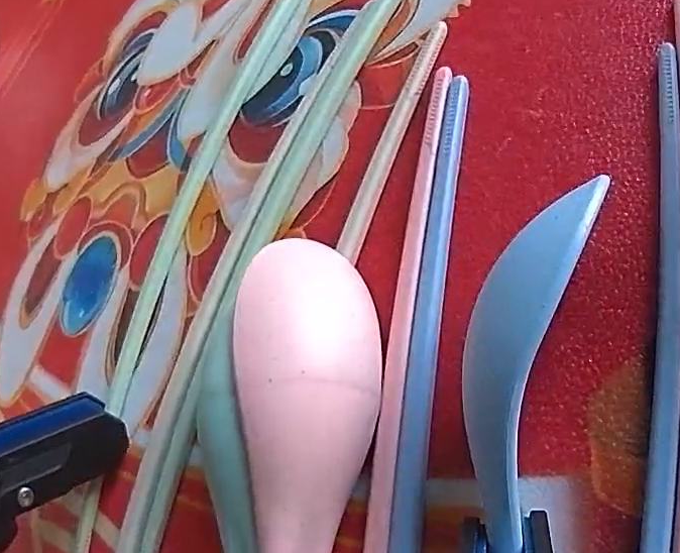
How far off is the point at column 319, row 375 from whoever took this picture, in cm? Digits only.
12.7
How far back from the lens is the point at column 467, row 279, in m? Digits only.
0.146
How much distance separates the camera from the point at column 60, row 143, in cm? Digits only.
29.2
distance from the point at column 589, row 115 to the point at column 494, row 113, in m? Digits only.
0.026
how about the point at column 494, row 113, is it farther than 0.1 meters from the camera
Yes.
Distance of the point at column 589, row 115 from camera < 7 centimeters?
No.
